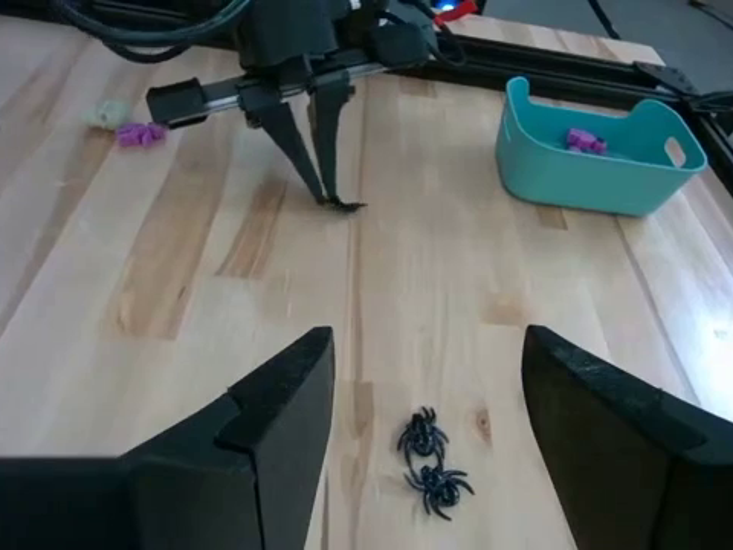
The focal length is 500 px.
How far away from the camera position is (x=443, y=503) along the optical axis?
236 mm

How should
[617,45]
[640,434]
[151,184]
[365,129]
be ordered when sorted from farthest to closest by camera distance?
[617,45] → [365,129] → [151,184] → [640,434]

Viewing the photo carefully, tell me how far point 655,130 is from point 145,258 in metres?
0.42

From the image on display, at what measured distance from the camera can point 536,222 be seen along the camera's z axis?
0.38 m

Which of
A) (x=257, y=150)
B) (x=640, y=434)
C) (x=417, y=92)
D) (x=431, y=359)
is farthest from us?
(x=417, y=92)

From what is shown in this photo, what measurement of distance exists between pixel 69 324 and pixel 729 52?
12.771ft

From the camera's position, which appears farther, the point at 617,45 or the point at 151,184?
the point at 617,45

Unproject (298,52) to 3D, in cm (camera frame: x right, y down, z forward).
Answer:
(-3.9, -12.9, 28.8)

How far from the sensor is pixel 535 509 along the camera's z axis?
0.24 meters

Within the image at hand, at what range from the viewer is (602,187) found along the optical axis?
14.59 inches

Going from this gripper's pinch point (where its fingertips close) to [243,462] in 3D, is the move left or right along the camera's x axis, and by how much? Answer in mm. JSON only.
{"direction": "left", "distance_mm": 30}

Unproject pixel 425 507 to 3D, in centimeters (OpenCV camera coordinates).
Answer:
(2.8, 11.1, 23.5)

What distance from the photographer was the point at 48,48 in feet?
1.46

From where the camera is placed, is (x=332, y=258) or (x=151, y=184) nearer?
(x=332, y=258)

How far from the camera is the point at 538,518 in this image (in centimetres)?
23.8

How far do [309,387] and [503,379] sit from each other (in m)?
0.23

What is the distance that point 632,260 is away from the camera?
1.205 feet

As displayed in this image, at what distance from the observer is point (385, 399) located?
26.9 cm

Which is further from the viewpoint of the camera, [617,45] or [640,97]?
[617,45]

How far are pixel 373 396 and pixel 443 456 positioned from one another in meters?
0.05

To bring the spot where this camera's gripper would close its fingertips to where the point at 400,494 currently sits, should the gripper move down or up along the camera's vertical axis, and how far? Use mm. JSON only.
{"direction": "down", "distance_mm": 88}

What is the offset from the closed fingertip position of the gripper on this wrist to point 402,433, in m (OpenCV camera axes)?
(0.003, 0.065, 0.150)

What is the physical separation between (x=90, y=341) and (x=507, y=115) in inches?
12.80

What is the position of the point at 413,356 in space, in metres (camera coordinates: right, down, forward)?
(0.028, 0.047, 0.289)

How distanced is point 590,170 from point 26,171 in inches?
15.58

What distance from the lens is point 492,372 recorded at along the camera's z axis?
289mm

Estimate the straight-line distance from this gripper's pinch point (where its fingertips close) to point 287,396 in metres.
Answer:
0.04
